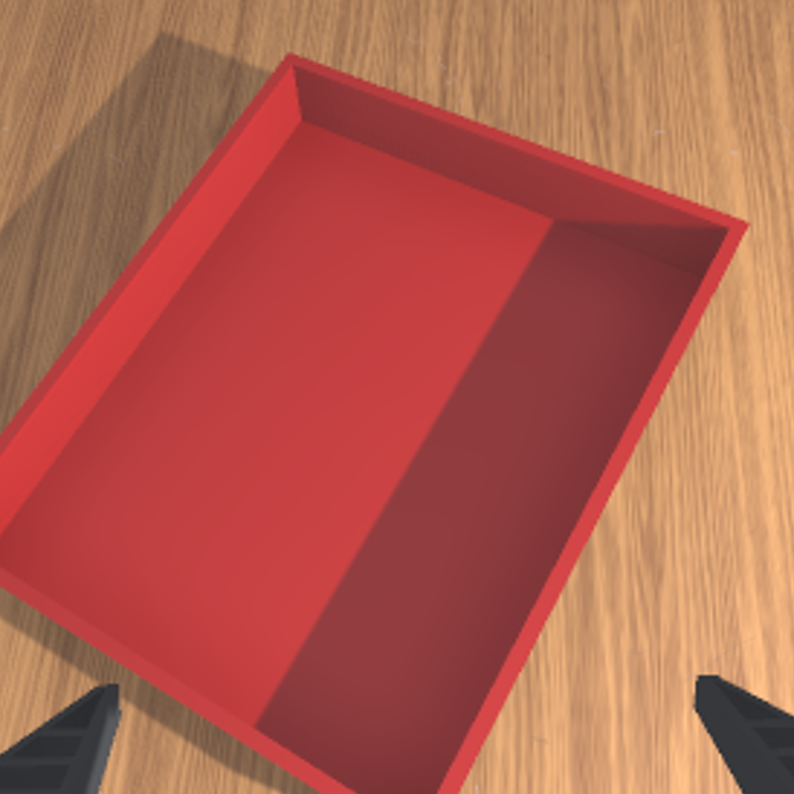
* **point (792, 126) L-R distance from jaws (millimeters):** right: 220
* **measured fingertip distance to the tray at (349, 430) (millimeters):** 259
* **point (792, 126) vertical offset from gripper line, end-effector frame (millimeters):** up: 101
